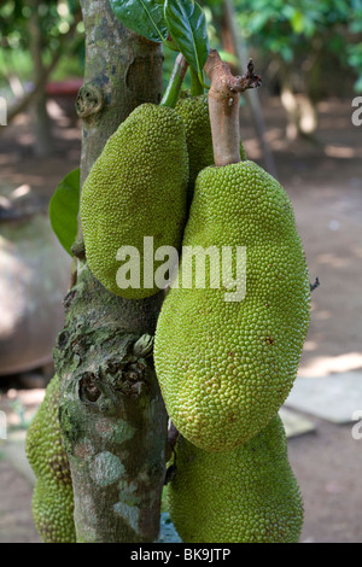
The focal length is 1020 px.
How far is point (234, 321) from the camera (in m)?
1.328
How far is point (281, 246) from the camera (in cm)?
136.6
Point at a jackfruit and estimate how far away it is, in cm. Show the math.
Pixel: (225, 325)
Edges: (215, 450), (251, 163)
Apparent size = √((251 − 215)² + (450 − 163)²) = 289 px
Physical size ≈ 38.3 cm
Depth = focal length × physical size / apparent size = 1020 × 38.3 / 289 = 135.2 cm
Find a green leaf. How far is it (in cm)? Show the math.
Pixel: (66, 209)
Edges: (66, 251), (70, 171)
Apparent size = √((70 − 66)² + (251 − 171)²) = 80 px
Physical size ≈ 13.0 cm
Depth = focal length × physical size / apparent size = 1020 × 13.0 / 80 = 165.8 cm
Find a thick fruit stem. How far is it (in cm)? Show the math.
Pixel: (226, 106)
Edges: (217, 52), (226, 164)
Apparent size = √((226 − 217)² + (164 − 52)²) = 112 px
Physical size ≈ 15.2 cm
Depth = focal length × physical size / apparent size = 1020 × 15.2 / 112 = 138.4 cm
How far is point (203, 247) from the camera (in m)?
1.366
